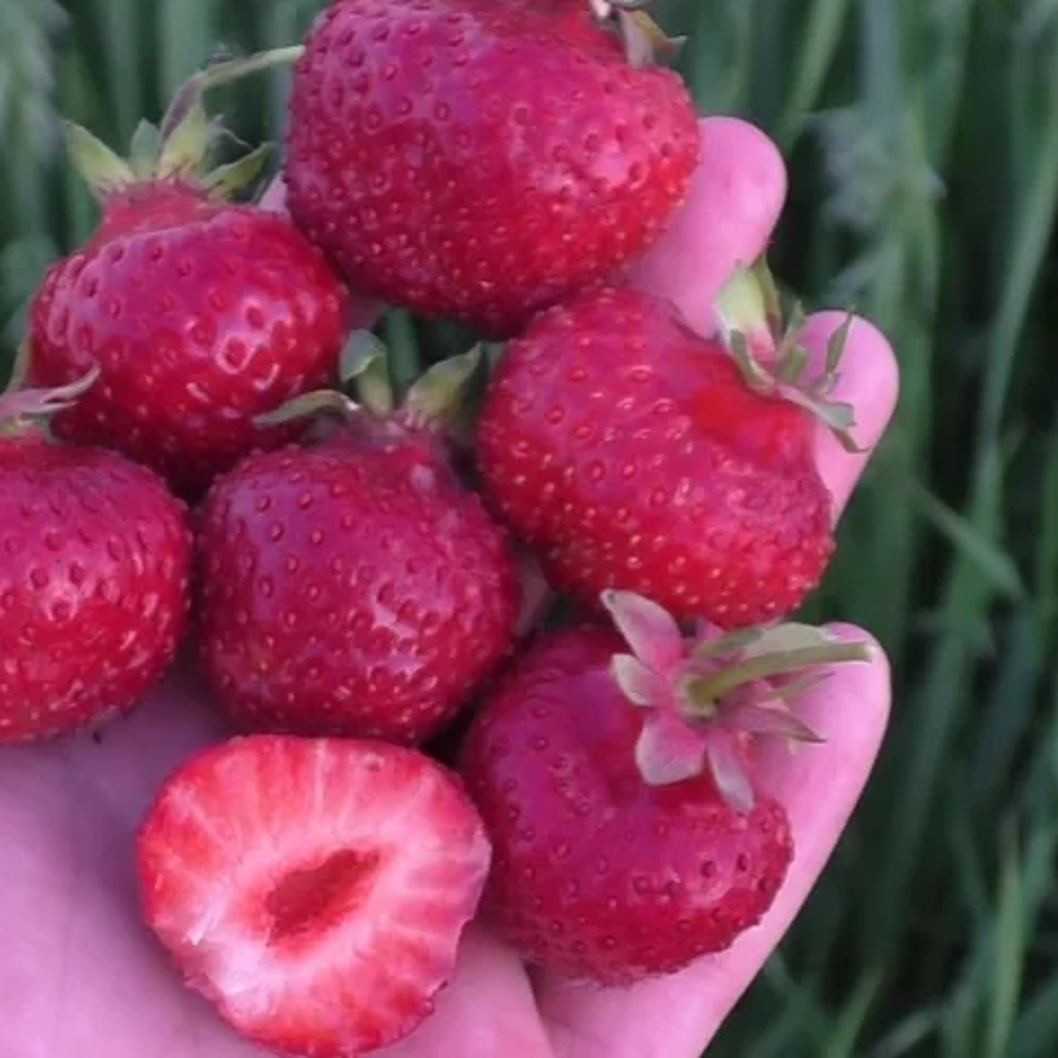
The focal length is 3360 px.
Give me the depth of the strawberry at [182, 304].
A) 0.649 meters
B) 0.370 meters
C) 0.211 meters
B)
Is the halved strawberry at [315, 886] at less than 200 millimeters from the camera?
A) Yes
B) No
B)
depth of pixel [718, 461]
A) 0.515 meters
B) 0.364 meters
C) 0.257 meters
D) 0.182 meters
B)
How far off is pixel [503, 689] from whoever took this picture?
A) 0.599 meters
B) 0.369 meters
B)
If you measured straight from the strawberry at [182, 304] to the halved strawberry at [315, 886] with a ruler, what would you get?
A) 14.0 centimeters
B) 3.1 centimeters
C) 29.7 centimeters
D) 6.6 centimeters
D)
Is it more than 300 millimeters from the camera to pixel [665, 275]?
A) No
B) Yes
B)
